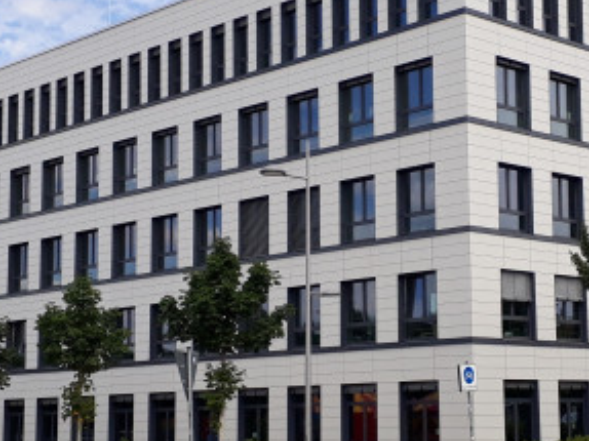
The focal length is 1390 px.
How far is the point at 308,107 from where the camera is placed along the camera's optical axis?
49.5 metres

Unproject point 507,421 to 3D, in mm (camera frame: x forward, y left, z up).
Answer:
(43042, -6629, -6241)

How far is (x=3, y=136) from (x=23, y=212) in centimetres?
404

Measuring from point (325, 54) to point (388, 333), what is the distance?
10276 millimetres

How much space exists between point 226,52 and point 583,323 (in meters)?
17.0

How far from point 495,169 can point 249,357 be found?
12.0m

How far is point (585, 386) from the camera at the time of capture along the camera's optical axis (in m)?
45.5

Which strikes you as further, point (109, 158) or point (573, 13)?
point (109, 158)

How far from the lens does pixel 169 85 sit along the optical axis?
55.5m

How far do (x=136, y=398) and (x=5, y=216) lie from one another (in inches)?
531

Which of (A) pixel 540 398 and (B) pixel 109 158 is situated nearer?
(A) pixel 540 398

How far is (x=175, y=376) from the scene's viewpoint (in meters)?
52.6

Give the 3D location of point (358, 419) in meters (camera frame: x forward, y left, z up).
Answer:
(45.77, -2.10, -6.52)

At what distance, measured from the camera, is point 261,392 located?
49278 mm

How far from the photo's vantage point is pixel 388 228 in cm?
4553

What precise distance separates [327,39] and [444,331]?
38.6ft

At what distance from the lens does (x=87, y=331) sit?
138 feet

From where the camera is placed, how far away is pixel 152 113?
184 feet

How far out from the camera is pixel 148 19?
56.8 m

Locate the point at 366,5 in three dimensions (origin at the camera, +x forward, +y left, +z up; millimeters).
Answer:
(47428, -2465, 7401)

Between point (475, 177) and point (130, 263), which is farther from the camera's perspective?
point (130, 263)
